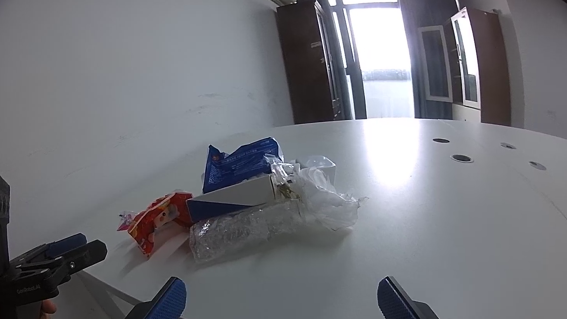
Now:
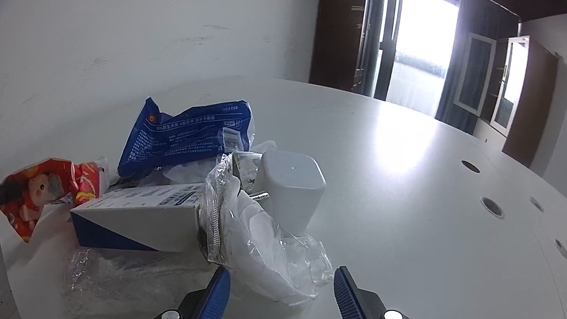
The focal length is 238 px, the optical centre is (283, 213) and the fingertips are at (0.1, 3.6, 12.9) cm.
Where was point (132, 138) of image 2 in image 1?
[208, 170]
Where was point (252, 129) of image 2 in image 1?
[281, 153]
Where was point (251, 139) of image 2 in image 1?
[282, 158]
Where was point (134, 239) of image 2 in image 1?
[236, 203]
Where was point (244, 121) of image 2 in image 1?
[275, 149]
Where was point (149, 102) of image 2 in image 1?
[211, 147]
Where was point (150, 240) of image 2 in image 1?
[246, 202]
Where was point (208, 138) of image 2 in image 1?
[258, 161]
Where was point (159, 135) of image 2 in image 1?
[224, 166]
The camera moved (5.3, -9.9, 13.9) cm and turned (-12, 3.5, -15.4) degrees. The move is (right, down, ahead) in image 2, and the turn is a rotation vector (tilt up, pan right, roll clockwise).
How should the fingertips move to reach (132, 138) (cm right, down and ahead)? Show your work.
In image 1: (208, 170)
Lens distortion: too large to triangulate
Depth by eye ≈ 20.9 cm
Right of the camera ≈ -16.2 cm
Down from the camera ≈ -8.0 cm
Offset = (right, down, depth) − fingertips = (-16.2, -8.0, 20.9) − (0.1, 3.6, 12.9) = (-16.3, -11.6, 8.0) cm
Between the fingers? no
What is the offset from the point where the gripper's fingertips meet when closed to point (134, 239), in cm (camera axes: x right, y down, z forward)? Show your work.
In image 1: (236, 203)
Lens distortion: too large to triangulate
Depth by eye ≈ 13.8 cm
Right of the camera ≈ -10.1 cm
Down from the camera ≈ 1.8 cm
Offset = (right, down, depth) − fingertips = (-10.1, 1.8, 13.8) − (0.1, 3.6, 12.9) = (-10.2, -1.8, 0.9) cm
Between the fingers? no
